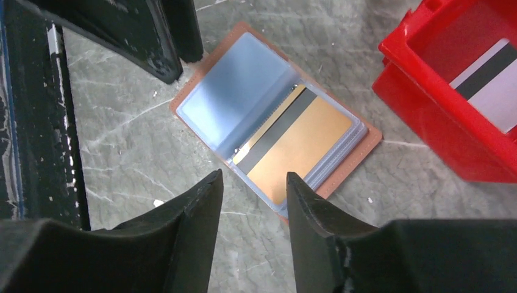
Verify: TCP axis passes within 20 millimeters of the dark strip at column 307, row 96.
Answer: No.
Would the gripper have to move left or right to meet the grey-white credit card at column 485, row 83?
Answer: Right, no doubt.
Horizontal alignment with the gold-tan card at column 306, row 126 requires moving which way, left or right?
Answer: For the gold-tan card at column 306, row 126, it's right.
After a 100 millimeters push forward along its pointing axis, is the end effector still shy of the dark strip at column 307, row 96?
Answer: No.
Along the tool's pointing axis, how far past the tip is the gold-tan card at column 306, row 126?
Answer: About 63 millimeters along the axis.
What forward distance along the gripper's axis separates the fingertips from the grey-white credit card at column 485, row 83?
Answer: It's 85 millimeters.
